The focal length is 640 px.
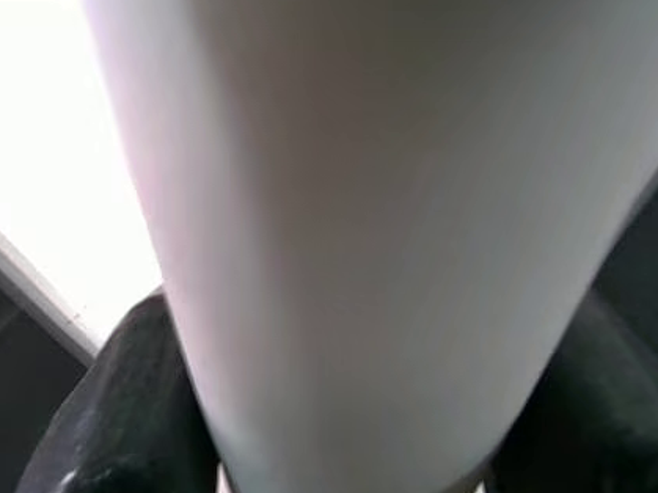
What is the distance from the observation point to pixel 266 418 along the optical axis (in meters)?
0.061

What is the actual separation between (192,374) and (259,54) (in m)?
0.034

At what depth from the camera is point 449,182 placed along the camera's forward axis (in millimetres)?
52

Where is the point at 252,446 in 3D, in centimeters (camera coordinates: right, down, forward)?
(-0.8, 2.0, 6.4)

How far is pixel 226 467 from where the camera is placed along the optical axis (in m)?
0.070

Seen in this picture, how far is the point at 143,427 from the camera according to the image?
59mm

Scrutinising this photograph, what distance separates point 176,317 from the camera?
0.062 meters

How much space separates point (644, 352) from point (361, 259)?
0.033 m

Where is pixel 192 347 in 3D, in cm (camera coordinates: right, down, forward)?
(-1.3, 1.0, 6.2)

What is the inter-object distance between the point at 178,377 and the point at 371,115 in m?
0.033

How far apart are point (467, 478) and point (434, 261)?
0.026m

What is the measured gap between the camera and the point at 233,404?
0.202 ft

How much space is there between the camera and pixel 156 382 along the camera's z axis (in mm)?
62

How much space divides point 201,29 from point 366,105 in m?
0.014

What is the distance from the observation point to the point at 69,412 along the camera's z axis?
0.203 ft

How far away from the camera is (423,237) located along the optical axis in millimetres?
56

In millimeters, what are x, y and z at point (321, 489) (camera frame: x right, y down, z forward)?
(-1, 24, 64)
